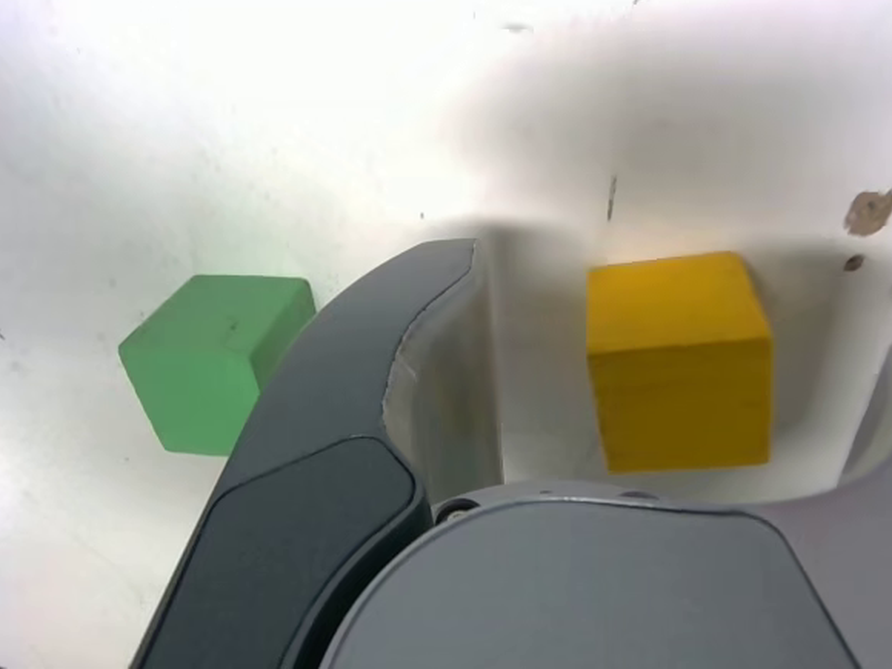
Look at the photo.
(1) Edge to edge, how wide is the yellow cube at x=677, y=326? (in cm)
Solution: 4.0
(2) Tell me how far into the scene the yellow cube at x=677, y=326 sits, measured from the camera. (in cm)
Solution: 14.1
